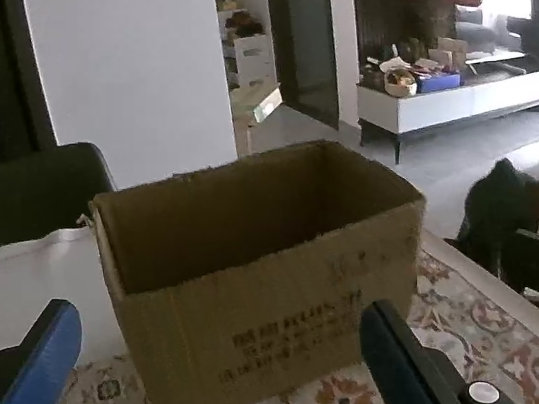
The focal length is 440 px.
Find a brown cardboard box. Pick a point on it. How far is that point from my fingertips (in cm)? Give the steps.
Where the fingertips would meet: at (219, 305), depth ~ 13.1 cm
Brown cardboard box: at (242, 273), depth ~ 26.0 cm
Ahead = object depth - fingertip depth = 26.0 - 13.1 = 12.9 cm
Right of the fingertips ~ 1.4 cm
Down from the fingertips ~ 1.5 cm
Distance = sqrt(ahead**2 + right**2 + down**2) = sqrt(12.9**2 + 1.4**2 + 1.5**2) = 13.1 cm
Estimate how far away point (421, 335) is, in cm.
36.4
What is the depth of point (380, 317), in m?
0.099
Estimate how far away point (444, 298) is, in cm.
40.1
